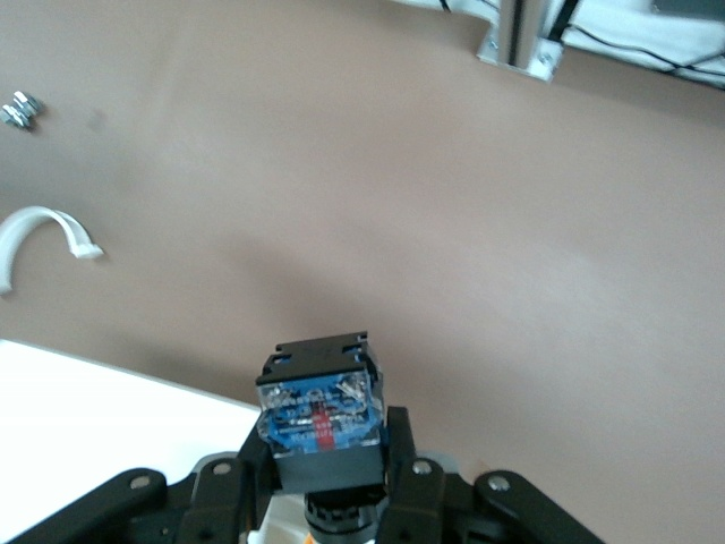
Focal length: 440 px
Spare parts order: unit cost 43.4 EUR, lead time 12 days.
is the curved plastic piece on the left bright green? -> No, it's white.
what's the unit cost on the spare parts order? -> The unit cost is 43.4 EUR.
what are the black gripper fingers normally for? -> Grasping and holding objects.
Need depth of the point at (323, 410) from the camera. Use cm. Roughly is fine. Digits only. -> 13
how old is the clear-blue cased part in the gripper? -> Can't tell its age from a photo.
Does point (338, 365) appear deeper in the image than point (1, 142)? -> no
